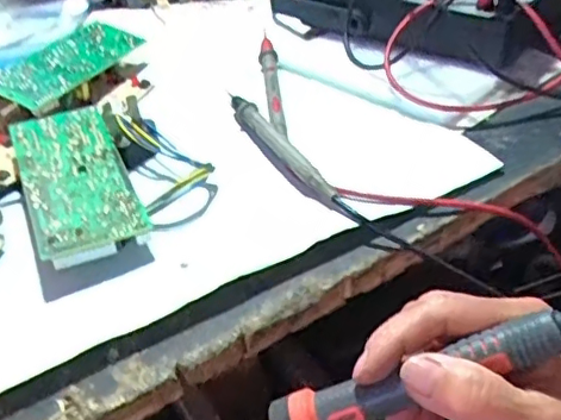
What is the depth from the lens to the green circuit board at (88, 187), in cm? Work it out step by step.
Edge pixels: (63, 111), (98, 258)
True size across the line of sight ≈ 8.3 cm
Apparent size = √((98 - 63)² + (258 - 111)²) = 151 px
Focal length ≈ 670 px
Distance from the camera = focal length × true size / apparent size = 670 × 8.3 / 151 = 36.8 cm
